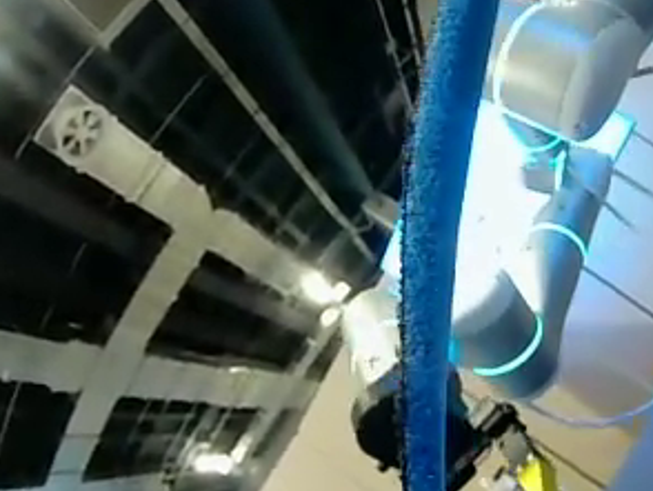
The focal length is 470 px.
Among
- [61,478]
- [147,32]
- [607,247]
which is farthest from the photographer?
[61,478]

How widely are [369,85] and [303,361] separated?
4057mm

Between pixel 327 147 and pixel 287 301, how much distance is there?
213.9 centimetres

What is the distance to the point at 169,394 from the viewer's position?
18.466ft

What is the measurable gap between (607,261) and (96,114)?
4027 mm

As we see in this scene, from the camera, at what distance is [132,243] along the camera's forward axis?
4.555 meters

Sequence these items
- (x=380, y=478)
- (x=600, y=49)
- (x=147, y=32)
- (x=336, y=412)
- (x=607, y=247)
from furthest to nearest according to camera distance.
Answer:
(x=147, y=32)
(x=336, y=412)
(x=380, y=478)
(x=607, y=247)
(x=600, y=49)

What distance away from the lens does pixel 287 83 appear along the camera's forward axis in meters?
4.990

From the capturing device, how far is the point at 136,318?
485.9 centimetres

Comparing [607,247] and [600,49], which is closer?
[600,49]

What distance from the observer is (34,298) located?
3.925 metres

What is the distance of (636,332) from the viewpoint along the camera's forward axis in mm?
1757

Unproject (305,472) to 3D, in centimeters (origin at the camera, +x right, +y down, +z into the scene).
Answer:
(-15.4, 120.9, 234.6)

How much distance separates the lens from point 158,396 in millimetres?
5478

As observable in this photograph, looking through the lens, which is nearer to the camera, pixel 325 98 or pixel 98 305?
pixel 98 305

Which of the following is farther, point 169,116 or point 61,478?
point 61,478

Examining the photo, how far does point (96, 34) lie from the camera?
11.086 feet

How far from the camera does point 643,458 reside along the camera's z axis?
673 millimetres

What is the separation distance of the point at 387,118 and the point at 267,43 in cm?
230.9

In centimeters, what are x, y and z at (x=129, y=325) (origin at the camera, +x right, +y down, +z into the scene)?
(-219.1, 76.5, 481.6)

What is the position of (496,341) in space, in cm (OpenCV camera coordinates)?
(18.5, 10.3, 48.1)

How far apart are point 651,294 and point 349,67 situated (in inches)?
180.31

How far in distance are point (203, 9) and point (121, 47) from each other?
0.818 m
